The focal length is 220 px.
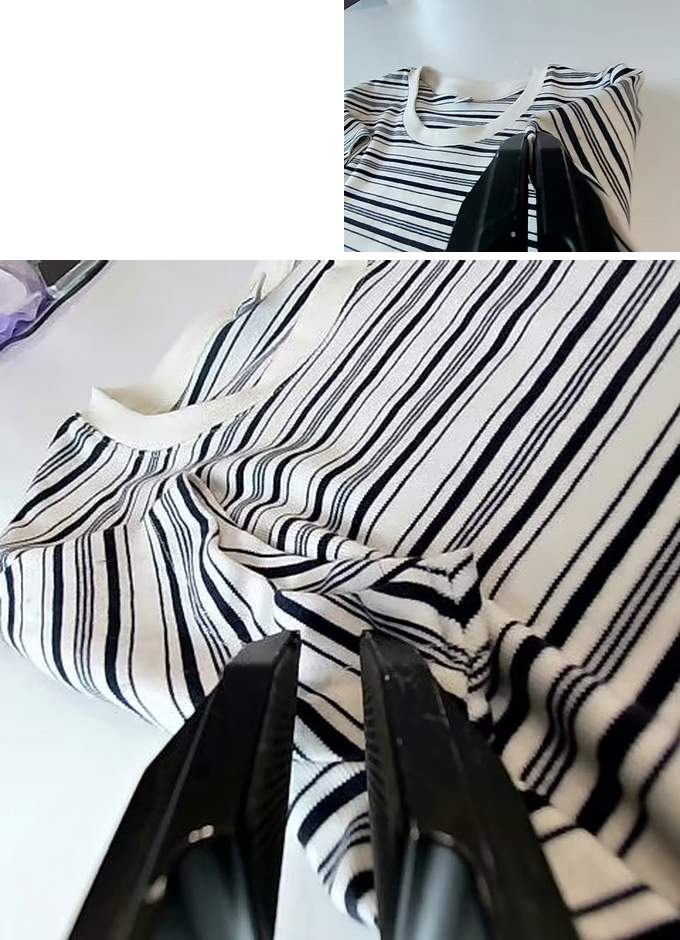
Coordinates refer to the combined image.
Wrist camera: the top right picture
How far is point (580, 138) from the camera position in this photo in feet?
0.440

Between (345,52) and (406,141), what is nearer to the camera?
(406,141)

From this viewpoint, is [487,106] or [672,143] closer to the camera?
[672,143]

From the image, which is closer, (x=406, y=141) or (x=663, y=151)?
(x=663, y=151)

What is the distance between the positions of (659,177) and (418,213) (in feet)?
0.563

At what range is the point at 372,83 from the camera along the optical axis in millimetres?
276

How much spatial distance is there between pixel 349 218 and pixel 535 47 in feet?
0.849

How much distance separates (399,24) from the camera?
49.4cm

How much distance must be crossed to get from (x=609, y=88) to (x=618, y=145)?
44 mm

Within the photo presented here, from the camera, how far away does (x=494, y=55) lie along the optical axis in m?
0.306

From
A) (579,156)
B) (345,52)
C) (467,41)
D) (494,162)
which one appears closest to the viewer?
(494,162)

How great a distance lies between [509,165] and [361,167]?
0.190m

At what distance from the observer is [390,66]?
1.230 ft

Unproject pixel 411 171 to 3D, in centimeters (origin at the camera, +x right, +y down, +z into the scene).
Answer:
(-8.3, 3.8, 19.1)

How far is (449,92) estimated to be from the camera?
0.242 m

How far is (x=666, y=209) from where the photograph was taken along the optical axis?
127 millimetres

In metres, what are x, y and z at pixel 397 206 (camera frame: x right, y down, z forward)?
(-0.085, 0.061, 0.173)

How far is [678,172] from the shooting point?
5.44 inches

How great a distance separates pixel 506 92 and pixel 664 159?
0.149 metres

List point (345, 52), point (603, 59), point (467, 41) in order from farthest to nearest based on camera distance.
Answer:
point (345, 52) > point (467, 41) > point (603, 59)

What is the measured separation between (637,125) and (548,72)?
0.103 m

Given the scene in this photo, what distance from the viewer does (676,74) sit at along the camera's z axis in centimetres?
19.1

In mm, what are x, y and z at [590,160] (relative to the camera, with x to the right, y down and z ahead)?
(48, 21, 128)
